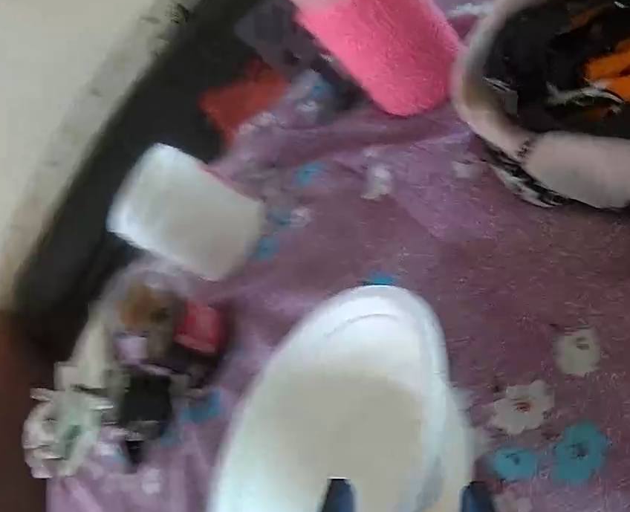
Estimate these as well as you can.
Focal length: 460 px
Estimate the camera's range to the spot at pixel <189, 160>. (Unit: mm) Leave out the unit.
363
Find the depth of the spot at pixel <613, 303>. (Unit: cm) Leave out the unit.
16.0
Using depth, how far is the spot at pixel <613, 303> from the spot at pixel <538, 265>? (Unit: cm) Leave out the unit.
4.1
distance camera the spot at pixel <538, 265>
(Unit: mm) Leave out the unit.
192
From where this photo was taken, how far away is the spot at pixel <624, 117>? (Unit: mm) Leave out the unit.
152
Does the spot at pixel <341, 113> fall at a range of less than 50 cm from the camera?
yes
